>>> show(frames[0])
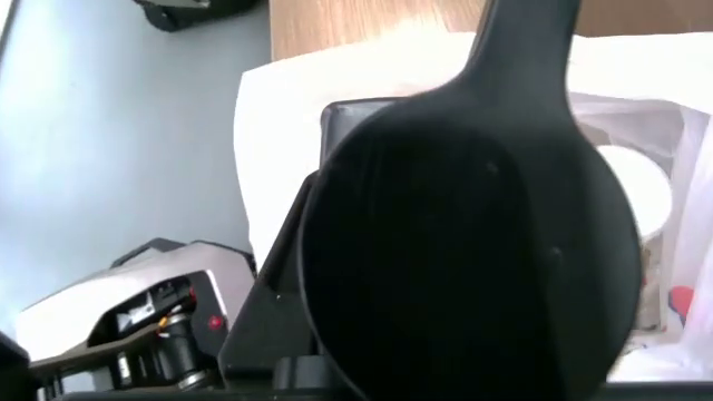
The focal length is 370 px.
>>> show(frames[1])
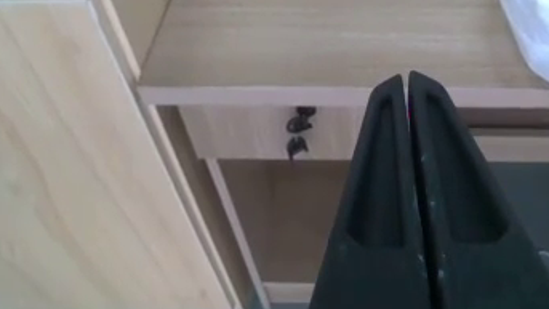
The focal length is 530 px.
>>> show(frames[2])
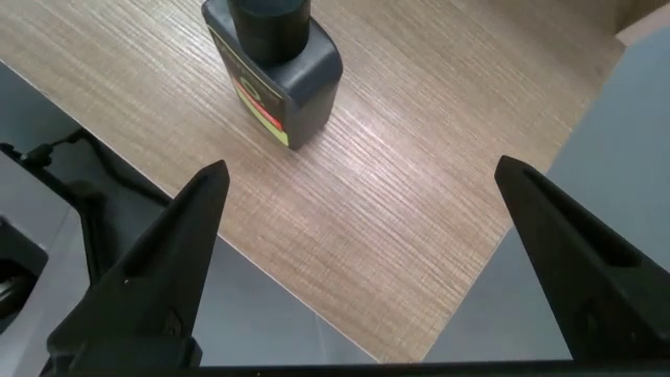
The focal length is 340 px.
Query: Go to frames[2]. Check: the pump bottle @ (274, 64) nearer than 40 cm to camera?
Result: Yes.
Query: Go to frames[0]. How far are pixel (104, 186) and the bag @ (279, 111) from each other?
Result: Estimated: 136 cm.
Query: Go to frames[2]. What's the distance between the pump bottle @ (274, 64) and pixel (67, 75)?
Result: Around 18 cm, point to point.
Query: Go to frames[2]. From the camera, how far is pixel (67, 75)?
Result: I'd estimate 24 cm.
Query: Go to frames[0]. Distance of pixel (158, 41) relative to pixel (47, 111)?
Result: Somewhere around 56 cm.
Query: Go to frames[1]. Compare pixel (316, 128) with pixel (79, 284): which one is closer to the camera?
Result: Should be pixel (316, 128).
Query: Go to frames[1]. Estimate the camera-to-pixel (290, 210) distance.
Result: Roughly 100 cm from the viewpoint.
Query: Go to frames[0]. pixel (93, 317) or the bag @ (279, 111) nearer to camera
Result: Looks like the bag @ (279, 111).
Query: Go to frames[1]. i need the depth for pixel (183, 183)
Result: 65 cm or so.
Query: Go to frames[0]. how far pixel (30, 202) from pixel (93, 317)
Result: Roughly 87 cm.
